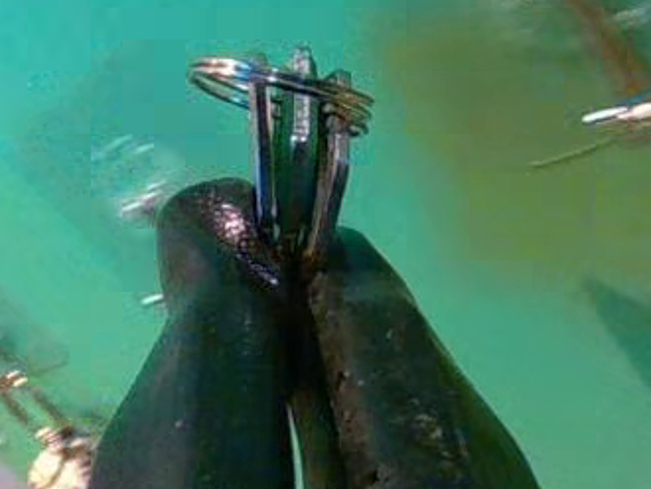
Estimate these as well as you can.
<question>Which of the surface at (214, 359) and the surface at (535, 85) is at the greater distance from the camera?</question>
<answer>surface at (535, 85)</answer>
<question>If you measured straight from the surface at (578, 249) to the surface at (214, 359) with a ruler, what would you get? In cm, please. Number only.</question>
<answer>9.1</answer>
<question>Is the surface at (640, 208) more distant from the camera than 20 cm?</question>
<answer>no</answer>
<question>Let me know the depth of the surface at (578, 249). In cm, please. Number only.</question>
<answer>14.2</answer>
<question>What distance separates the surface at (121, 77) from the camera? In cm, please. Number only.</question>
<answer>14.9</answer>
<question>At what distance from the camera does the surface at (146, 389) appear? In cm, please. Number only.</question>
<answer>6.8</answer>
